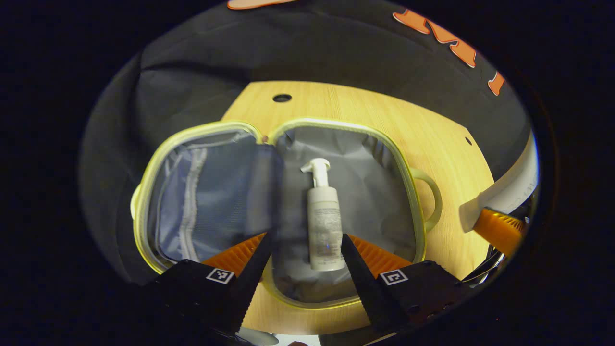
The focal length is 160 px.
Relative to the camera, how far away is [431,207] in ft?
0.84

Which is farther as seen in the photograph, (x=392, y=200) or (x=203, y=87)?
(x=203, y=87)

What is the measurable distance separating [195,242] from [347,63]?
0.61 m

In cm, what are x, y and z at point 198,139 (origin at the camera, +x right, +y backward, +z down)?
(-20.6, -23.2, -7.7)

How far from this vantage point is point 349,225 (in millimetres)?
240

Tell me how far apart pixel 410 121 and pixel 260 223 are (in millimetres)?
547

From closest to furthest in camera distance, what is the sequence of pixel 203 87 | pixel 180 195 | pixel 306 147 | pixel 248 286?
pixel 248 286
pixel 180 195
pixel 306 147
pixel 203 87

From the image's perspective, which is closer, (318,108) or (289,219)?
(289,219)

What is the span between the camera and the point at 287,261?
0.19 metres

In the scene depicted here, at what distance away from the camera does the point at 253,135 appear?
0.23m

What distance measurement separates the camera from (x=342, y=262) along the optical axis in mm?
160

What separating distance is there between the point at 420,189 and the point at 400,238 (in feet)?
0.49

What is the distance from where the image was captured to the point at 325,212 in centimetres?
19.0

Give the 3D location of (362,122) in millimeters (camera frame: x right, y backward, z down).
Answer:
(149, -374, -162)

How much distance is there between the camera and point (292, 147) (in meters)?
0.29

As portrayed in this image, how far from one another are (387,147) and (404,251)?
0.21 m

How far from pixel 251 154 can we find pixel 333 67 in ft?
1.37

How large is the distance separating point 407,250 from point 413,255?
0.02 metres

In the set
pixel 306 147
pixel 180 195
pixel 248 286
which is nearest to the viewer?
pixel 248 286

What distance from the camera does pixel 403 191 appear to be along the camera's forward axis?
22.9cm

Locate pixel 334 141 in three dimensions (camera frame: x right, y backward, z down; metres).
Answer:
(0.053, -0.285, -0.074)

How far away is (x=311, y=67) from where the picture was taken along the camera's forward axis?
37.3 centimetres

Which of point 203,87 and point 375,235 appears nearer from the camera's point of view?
point 375,235
